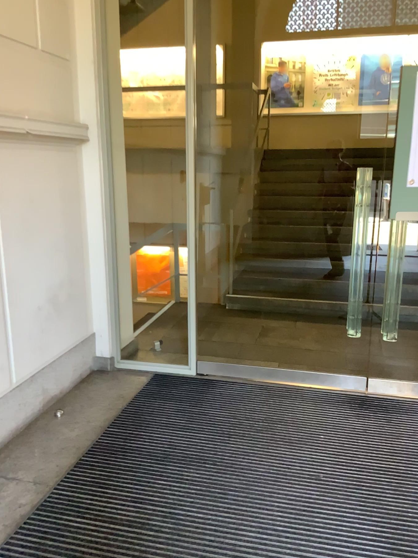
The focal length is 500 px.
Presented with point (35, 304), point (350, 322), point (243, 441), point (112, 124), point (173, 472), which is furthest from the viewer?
point (112, 124)

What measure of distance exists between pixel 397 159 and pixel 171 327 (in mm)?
3765

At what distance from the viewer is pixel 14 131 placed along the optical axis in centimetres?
273

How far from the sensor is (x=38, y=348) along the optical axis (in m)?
3.12

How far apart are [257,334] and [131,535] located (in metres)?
2.74

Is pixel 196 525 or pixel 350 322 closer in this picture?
pixel 196 525

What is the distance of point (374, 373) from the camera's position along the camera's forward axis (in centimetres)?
366

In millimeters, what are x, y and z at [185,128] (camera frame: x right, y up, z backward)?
(-162, 1015, -3383)

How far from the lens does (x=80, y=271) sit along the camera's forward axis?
12.0 feet

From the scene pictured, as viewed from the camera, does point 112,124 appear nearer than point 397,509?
No

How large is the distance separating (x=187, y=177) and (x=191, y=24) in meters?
1.00

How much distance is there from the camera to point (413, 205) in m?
1.35

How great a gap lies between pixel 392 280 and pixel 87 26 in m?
2.65

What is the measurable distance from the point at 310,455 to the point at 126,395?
1.34 m

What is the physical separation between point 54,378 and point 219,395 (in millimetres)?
1118

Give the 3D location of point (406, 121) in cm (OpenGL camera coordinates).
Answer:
(52, 41, -130)

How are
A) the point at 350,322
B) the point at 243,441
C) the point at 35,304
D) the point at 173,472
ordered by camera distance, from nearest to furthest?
1. the point at 173,472
2. the point at 243,441
3. the point at 35,304
4. the point at 350,322

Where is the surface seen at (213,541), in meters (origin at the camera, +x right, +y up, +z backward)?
(0.02, -1.11, -2.11)

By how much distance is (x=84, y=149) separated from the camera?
3.56m

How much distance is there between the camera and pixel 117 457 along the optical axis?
2688mm

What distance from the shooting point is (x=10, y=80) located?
269cm

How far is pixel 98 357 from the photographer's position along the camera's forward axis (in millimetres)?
3869
